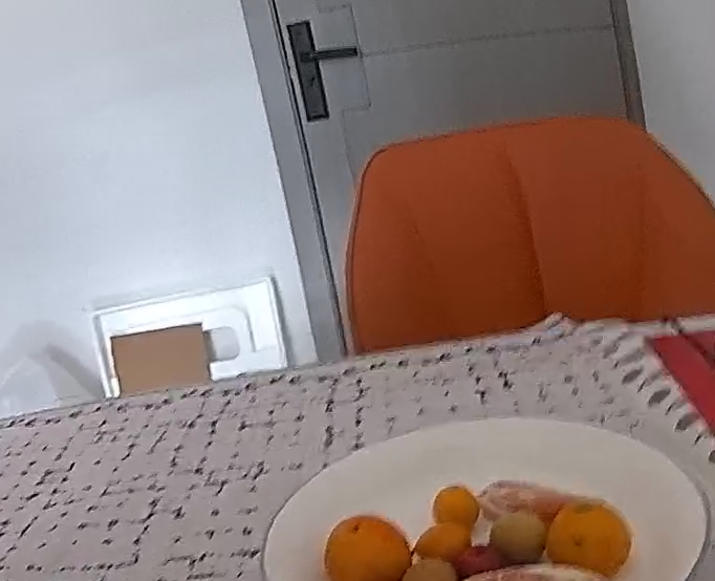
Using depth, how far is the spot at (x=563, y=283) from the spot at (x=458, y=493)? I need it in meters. 0.591m
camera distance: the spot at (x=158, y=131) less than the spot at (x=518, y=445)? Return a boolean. false
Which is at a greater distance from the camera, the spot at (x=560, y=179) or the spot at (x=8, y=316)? the spot at (x=8, y=316)
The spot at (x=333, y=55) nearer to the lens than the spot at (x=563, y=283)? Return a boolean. false
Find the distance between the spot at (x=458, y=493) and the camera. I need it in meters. 0.390m
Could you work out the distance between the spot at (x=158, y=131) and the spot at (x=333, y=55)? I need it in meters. 0.454m
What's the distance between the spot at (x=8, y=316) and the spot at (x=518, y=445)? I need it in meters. 1.813m
